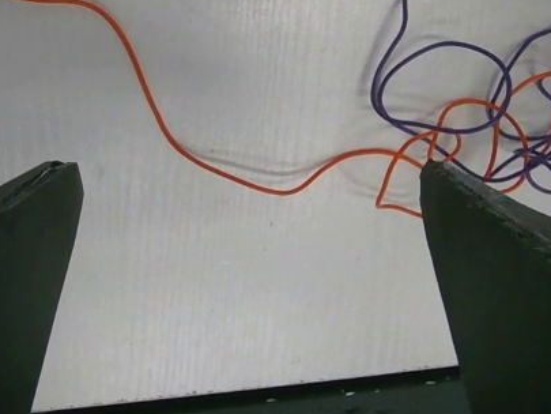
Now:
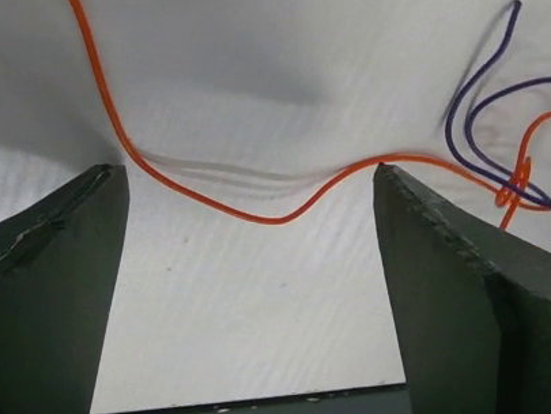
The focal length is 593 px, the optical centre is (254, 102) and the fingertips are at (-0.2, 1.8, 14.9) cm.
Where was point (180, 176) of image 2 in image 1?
[213, 162]
